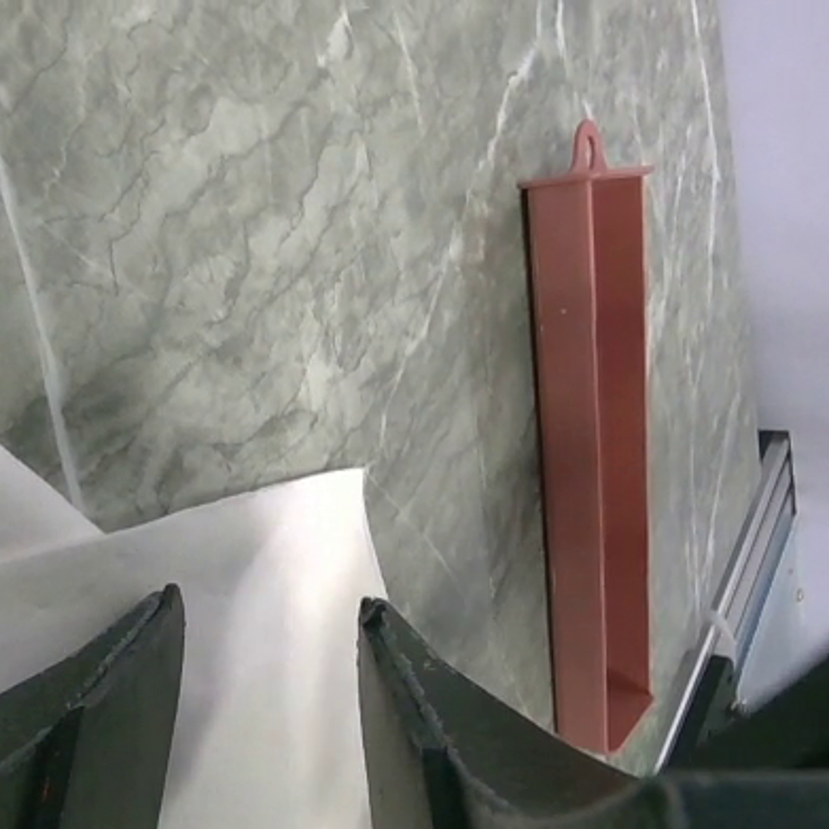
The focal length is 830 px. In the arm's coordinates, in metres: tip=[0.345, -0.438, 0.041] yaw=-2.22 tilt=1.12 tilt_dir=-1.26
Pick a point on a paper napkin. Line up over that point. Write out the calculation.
Paper napkin: at (257, 698)
Where the gripper would land: (201, 602)
Error right in the image ≈ 0.014 m
Error up in the image ≈ -0.022 m
Image right, in the arm's axes = (cos(yaw), sin(yaw)) = (cos(-2.22), sin(-2.22)) = (-0.605, -0.797)
Image up, in the arm's axes = (-sin(yaw), cos(yaw)) = (0.797, -0.605)
Move = error right × image right + error up × image up = 0.014 × (-0.605, -0.797) + (-0.022) × (0.797, -0.605) = (-0.026, 0.002) m
Target = tip + move = (0.345, -0.438) + (-0.026, 0.002) = (0.319, -0.436) m
Distance to move = √((-0.026)² + 0.002²) = 0.026 m
Lined up before the move (within 0.02 m)? 0.026 ≥ 0.02, so no
